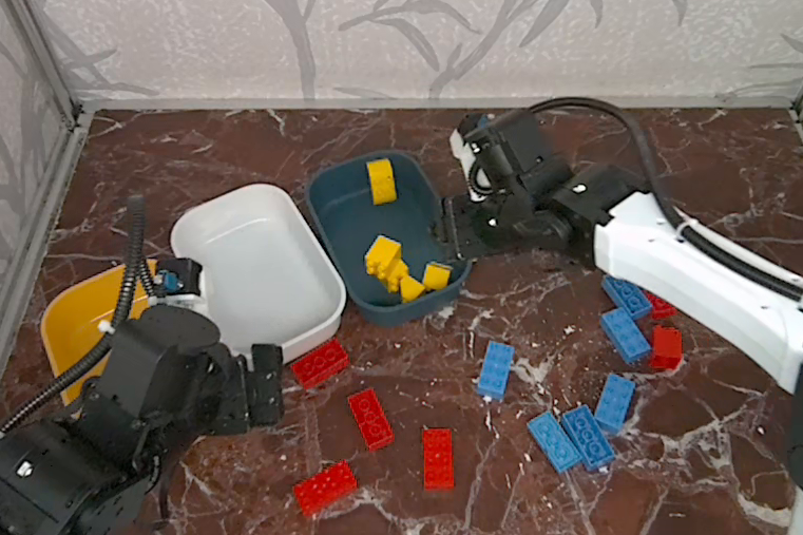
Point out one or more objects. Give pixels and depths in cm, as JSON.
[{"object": "red lego brick", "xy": [332, 483], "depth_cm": 84.0}, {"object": "blue lego brick", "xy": [613, 406], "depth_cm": 90.3}, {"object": "blue lego brick", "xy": [497, 369], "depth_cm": 93.5}]
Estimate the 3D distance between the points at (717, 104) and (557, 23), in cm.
31.2
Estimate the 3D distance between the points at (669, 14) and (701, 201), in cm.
28.1
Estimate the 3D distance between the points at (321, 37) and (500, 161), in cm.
56.2
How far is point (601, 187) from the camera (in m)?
0.63
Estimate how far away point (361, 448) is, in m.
0.88
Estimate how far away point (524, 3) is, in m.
1.14
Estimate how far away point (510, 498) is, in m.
0.85
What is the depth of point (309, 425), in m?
0.90
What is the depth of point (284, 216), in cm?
104.9
